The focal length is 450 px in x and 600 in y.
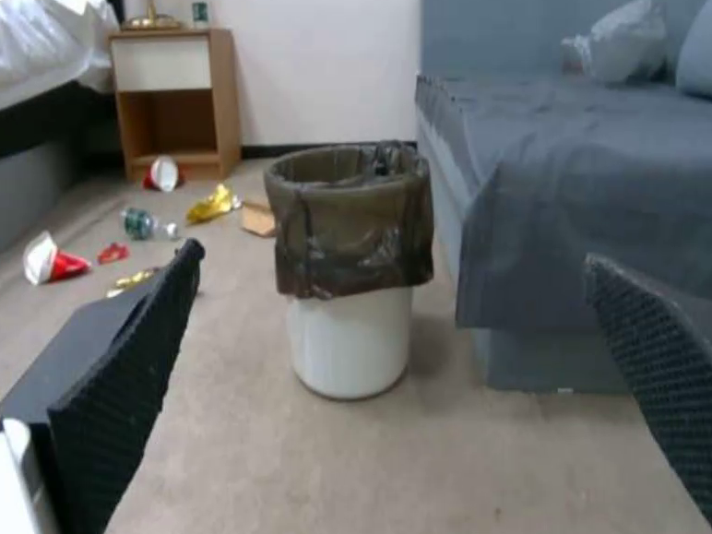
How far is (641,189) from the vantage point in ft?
1.806

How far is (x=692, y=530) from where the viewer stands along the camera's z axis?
470mm

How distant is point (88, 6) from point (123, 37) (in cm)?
19.1

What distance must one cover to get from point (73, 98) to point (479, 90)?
132.6cm

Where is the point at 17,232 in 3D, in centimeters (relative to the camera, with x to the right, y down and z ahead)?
(-95.9, -7.2, 126.1)

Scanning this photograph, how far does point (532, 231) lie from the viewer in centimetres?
57.4

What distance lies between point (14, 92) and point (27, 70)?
64 millimetres

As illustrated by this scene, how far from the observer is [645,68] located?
3.678ft

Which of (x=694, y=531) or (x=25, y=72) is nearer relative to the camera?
(x=694, y=531)

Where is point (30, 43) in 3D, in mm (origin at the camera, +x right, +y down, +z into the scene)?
(-903, -465, 1240)

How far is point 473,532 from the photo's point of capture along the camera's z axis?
1.626 ft

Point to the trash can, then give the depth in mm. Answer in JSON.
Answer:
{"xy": [350, 268], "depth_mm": 607}

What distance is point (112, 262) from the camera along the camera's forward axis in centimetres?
112.6

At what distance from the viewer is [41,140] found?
4.519 feet

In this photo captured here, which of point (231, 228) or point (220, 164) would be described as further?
point (220, 164)

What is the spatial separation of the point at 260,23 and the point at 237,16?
0.095m

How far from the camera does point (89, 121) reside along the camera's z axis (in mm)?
1609

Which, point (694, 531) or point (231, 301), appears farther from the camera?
point (231, 301)
